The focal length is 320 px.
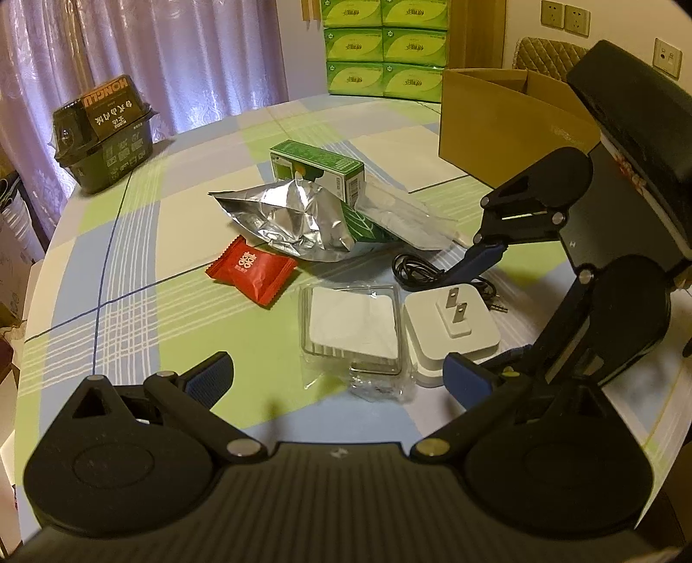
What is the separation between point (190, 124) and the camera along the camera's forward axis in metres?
1.27

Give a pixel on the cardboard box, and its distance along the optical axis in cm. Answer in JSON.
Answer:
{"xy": [510, 117], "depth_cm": 27.6}

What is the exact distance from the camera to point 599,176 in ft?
0.40

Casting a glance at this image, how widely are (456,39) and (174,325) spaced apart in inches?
37.88

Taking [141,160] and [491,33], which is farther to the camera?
[491,33]

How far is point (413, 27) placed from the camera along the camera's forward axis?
483mm

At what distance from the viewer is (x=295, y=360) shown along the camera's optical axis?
0.22 m

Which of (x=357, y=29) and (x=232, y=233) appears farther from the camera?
(x=357, y=29)

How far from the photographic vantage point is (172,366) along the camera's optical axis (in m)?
0.21

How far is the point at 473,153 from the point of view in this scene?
0.35m

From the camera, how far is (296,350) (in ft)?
0.73

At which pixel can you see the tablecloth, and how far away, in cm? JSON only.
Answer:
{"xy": [129, 303], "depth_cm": 26.1}

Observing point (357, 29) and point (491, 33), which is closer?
point (357, 29)

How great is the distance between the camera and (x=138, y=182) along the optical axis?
0.44m

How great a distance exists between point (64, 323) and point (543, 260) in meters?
0.49

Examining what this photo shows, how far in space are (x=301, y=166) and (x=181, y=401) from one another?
0.914 ft

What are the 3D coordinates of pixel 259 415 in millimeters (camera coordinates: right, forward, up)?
(-51, 188, -88)

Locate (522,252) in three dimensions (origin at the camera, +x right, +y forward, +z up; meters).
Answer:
(0.175, 0.275, 0.024)

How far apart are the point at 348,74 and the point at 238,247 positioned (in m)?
0.54
